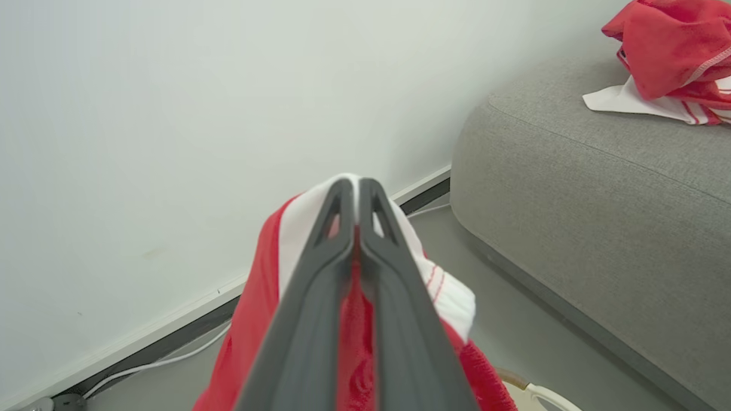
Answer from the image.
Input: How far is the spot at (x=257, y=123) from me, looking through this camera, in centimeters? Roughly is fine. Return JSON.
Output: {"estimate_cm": 47}
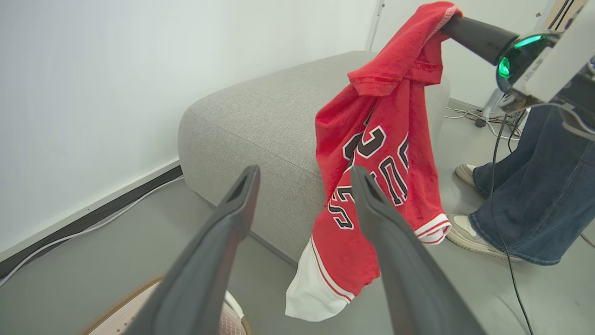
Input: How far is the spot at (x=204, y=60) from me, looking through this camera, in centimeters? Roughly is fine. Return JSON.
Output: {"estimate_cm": 63}
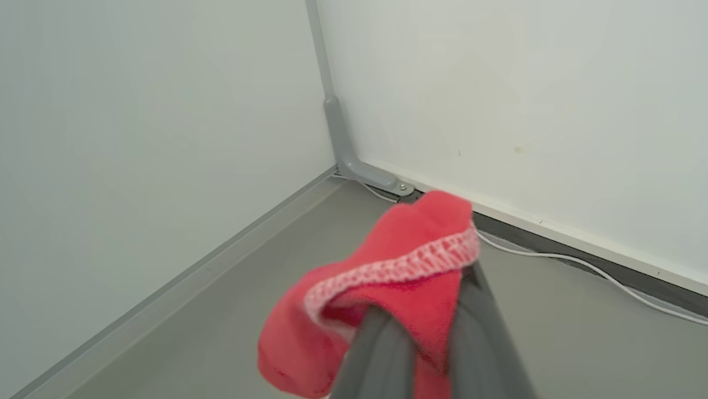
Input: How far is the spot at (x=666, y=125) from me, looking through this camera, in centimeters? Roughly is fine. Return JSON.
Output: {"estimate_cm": 45}
